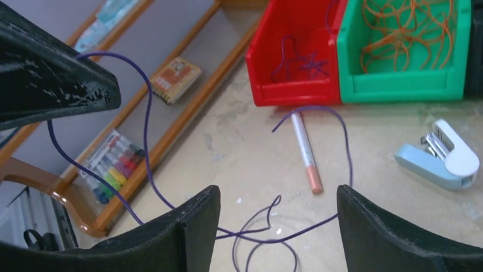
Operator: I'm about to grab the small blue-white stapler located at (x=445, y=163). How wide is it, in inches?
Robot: Maybe 2.3 in.
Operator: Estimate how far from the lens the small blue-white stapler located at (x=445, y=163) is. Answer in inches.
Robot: The depth is 9.8 in.
